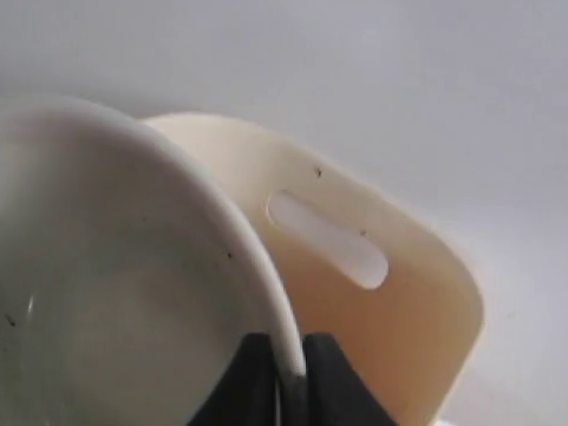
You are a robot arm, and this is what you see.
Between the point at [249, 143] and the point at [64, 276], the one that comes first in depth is the point at [64, 276].
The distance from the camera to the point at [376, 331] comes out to 0.280 m.
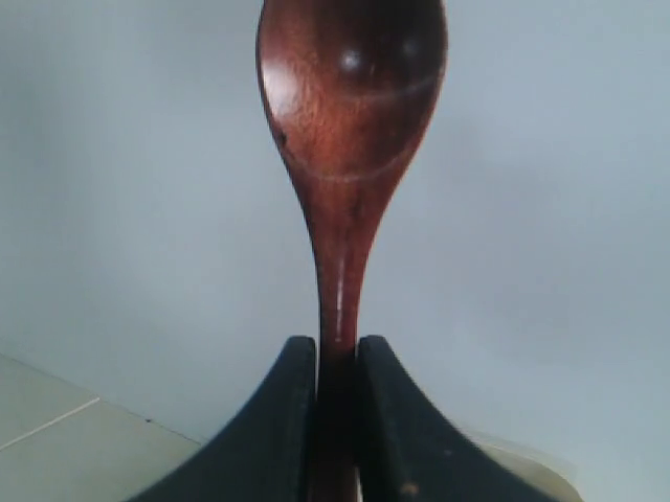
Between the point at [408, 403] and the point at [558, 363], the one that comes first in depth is the point at [408, 403].
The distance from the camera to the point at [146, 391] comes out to 0.738 m.
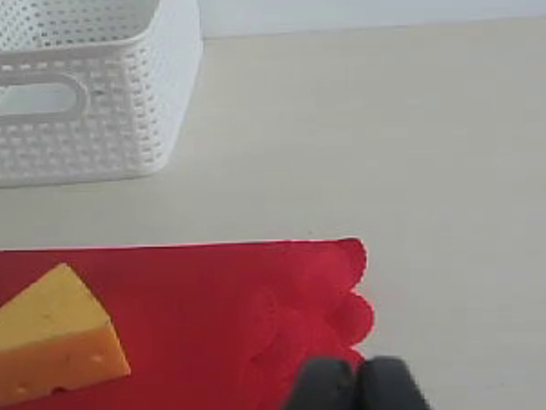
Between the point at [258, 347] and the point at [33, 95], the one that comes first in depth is the point at [258, 347].
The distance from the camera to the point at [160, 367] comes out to 0.390 m.
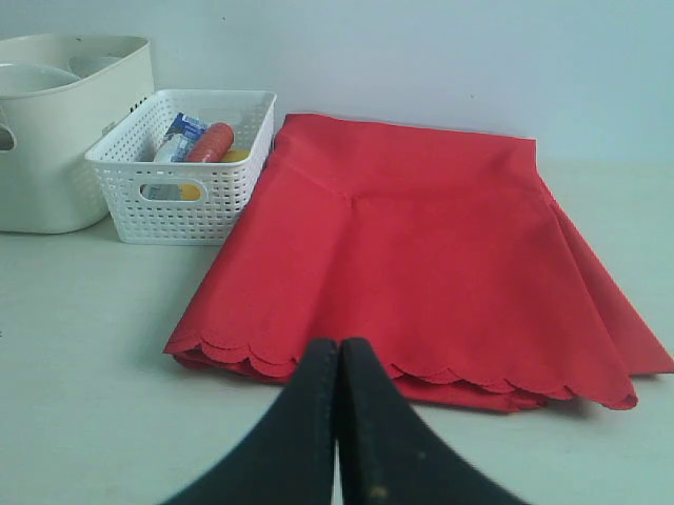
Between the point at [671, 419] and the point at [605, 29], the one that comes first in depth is the point at [671, 419].
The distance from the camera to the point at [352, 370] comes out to 0.098 m.
